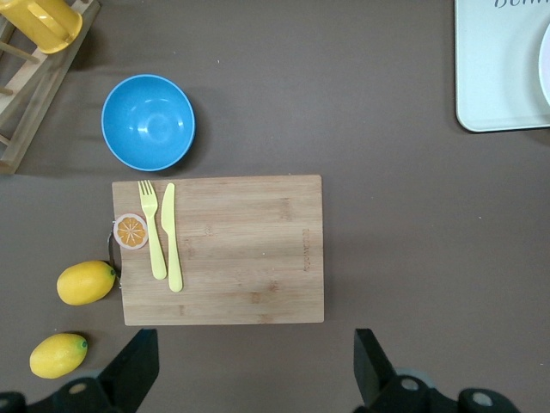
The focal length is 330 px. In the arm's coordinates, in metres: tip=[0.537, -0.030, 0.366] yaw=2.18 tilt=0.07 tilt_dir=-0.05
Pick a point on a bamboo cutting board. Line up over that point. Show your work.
Bamboo cutting board: pixel (249, 231)
Spot straight below the gripper: (280, 217)
Offset right in the picture ≈ -0.050 m
Offset up in the picture ≈ -0.023 m
Picture right, in the arm's axes = (cos(yaw), sin(yaw)) = (cos(2.18), sin(2.18)) = (-0.572, 0.820)
Picture up, in the arm's axes = (-sin(yaw), cos(yaw)) = (-0.820, -0.572)
Move = offset right × picture right + offset up × picture up = -0.050 × (-0.572, 0.820) + (-0.023) × (-0.820, -0.572) = (0.047, -0.028) m
New position = tip + move = (0.537, -0.030) + (0.047, -0.028) = (0.584, -0.058) m
Distance to move = √(0.047² + (-0.028)²) = 0.055 m
Lined up already (within 0.02 m)? 0.055 ≥ 0.02, so no
